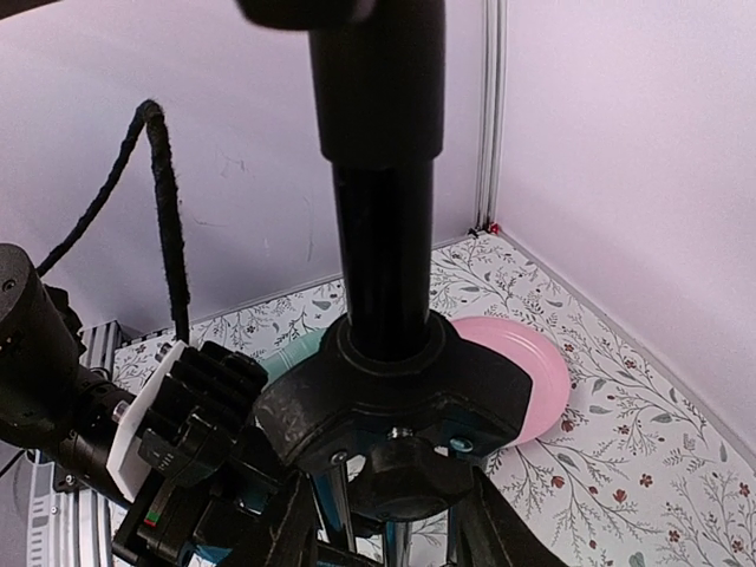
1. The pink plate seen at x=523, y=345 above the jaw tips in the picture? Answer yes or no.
yes
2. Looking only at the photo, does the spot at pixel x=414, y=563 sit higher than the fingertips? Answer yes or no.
no
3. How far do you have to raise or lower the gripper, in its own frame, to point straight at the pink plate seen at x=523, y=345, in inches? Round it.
8 in down
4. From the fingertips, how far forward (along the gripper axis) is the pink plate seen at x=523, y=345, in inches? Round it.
14 in
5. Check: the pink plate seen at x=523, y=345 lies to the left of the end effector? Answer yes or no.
no
